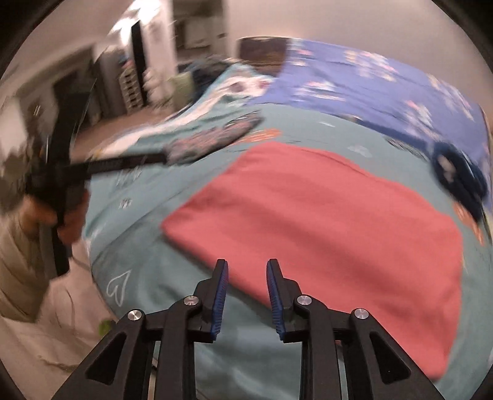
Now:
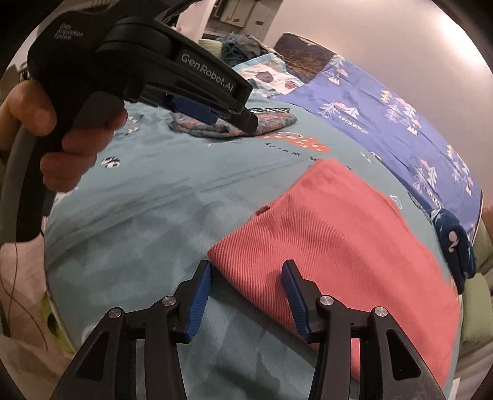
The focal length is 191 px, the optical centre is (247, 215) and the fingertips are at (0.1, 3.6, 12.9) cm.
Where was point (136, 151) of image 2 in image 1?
[141, 190]
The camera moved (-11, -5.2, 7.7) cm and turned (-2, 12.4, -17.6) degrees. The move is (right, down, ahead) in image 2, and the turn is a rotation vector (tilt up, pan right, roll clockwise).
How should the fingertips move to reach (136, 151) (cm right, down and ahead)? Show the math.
In image 1: (141, 190)
Lens distortion: large, but it has little effect on this depth
With the camera's turn undone = (141, 190) rotated by (2, -12.4, 17.6) degrees = (95, 136)
Parallax in x = 95 − 136 = -41 px
Pixels from centre = 95 − 247 = -152 px
Depth = (focal length × move right − pixels from centre × move ahead) / parallax = (191 × (-11) − (-152) × 7.7) / (-41) = (-2101 − (-1170.4)) / (-41) = -930.6 / (-41) = 22.7 cm
Right of the camera ≈ -15.8 cm
Down from the camera ≈ -9.2 cm
From the fingertips = (right, down, depth) − fingertips = (-15.8, -9.2, 22.7) − (0.1, 3.6, 12.9) = (-15.9, -12.8, 9.8) cm
Would the fingertips close on that exact spot? no
